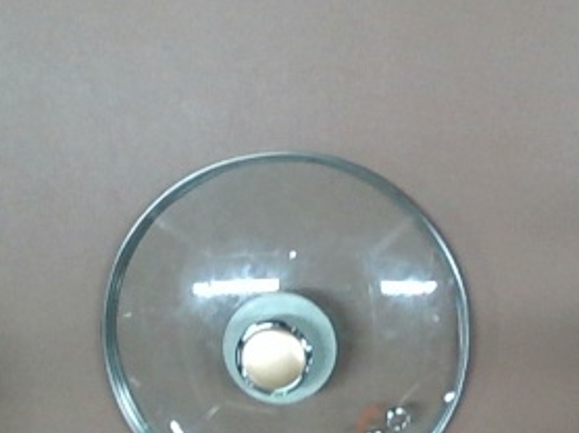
What's the distance from my viewpoint to the lid at (x=286, y=338)? Use centimetres. Digits only. -> 47.2
Could you estimate how far the surface at (x=482, y=111) is from the camera? Use centimetres. Digits only. -> 50.5
Please report the distance between the lens and the surface at (x=132, y=150). Use centimetres. Digits only. -> 53.7
So how far away from us is the surface at (x=400, y=234) in this picture? Use centimetres. Digits only. -> 51.5
What's the depth of the surface at (x=15, y=59) in this frame? Use centimetres. Digits only. -> 54.2
Could you work out the distance between the lid at (x=286, y=338) and the surface at (x=15, y=59)? Use centimetres. Digits only. -> 25.5
The surface at (x=232, y=113) is how far from the camera? Use centimetres. Digits only. -> 52.6
Say the depth of the surface at (x=146, y=155). Use centimetres. Digits only. -> 53.6
